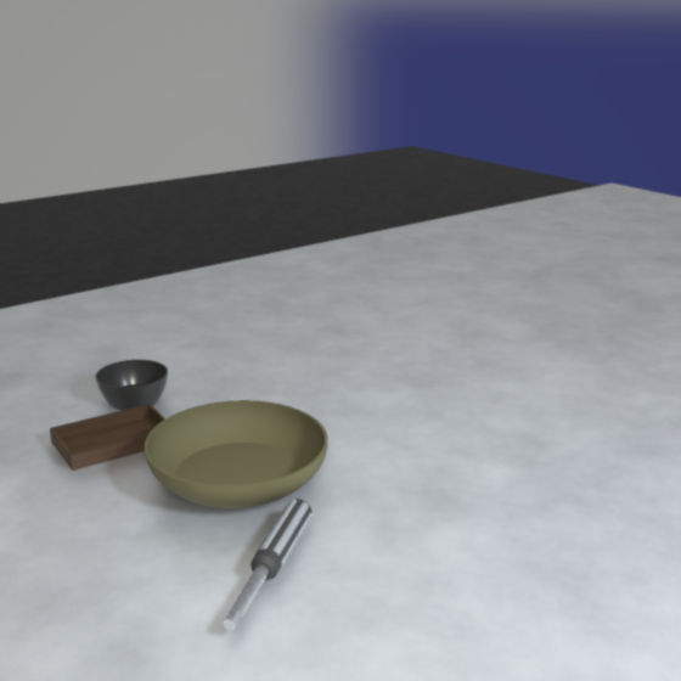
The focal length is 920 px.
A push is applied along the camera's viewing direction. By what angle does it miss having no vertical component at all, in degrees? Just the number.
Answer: 22
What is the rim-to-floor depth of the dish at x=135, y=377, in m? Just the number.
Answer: 0.021
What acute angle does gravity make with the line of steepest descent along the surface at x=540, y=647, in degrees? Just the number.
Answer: 90
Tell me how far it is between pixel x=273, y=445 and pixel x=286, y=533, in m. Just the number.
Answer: 0.147
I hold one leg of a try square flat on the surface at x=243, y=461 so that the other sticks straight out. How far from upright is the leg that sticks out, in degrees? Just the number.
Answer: 0
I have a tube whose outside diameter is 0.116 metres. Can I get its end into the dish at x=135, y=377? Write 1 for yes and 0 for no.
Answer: 0
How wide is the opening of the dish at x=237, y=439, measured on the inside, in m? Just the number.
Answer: 0.130
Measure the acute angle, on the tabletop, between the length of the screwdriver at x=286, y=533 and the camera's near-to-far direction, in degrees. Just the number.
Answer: 16
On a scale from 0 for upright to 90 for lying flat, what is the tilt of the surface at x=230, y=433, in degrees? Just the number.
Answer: 48
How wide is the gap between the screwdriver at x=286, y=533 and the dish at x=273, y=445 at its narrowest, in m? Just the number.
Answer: 0.009
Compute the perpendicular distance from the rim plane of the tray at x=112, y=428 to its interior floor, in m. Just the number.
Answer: 0.011
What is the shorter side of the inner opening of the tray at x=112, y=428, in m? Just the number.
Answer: 0.049
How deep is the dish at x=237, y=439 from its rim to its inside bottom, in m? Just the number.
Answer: 0.028
